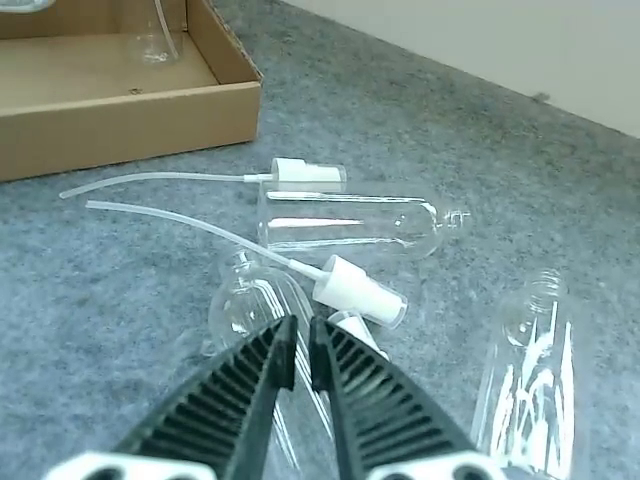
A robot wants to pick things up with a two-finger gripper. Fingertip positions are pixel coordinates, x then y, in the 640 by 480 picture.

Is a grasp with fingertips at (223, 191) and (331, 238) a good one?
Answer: No

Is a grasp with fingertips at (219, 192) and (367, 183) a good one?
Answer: Yes

